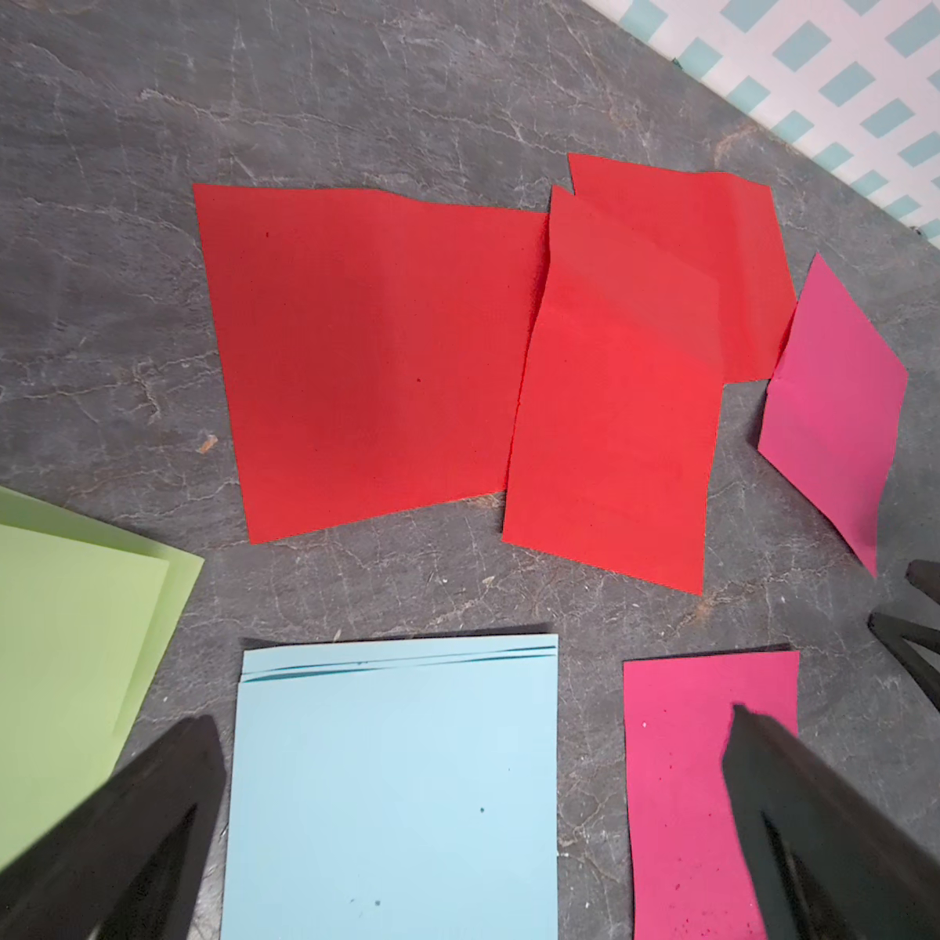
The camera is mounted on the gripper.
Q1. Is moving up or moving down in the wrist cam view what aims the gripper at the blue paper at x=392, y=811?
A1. down

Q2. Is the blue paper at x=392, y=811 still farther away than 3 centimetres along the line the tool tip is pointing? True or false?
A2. true

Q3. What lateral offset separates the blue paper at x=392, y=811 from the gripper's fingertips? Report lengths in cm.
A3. left by 3.1

